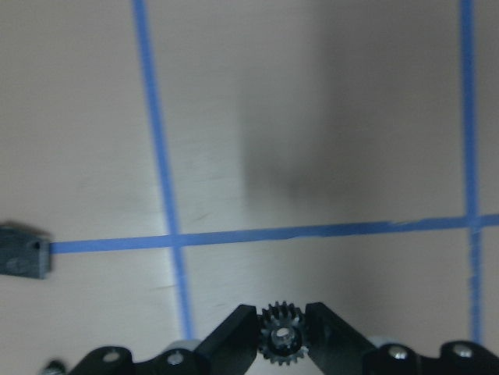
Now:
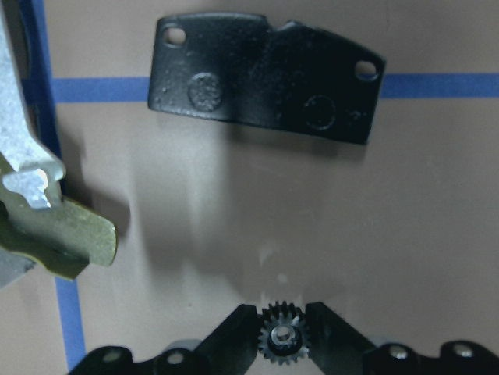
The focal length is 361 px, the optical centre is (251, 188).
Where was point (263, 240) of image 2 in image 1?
[11, 323]
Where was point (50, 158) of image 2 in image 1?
out of view
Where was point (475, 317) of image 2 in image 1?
hidden
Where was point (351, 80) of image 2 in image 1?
[28, 250]
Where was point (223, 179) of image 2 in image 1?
out of view
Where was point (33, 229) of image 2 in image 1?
out of view
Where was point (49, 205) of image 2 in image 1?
out of view
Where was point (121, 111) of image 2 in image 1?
out of view
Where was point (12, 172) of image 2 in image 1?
out of view
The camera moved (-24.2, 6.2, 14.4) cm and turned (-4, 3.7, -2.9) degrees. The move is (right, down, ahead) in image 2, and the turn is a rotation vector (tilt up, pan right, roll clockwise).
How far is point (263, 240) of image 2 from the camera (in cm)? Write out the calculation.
Match in image 1: (11, 323)
Lens distortion: small
Corrected for the turn = (11, 323) rotated by (4, -3.7, 2.9) degrees = (-24, 287)
Parallax in x = -24 - 263 = -287 px
Pixels from centre = -24 - 251 = -275 px
Depth = (focal length * move right - pixels from centre * move ahead) / parallax = (361 * (-24.2) - (-275) * 14.4) / (-287) = (-8736.2 - (-3960)) / (-287) = -4776.2 / (-287) = 16.6 cm
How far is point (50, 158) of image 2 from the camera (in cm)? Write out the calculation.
Match in image 1: out of view, so can't triangulate
Depth by eye ≈ 13.4 cm
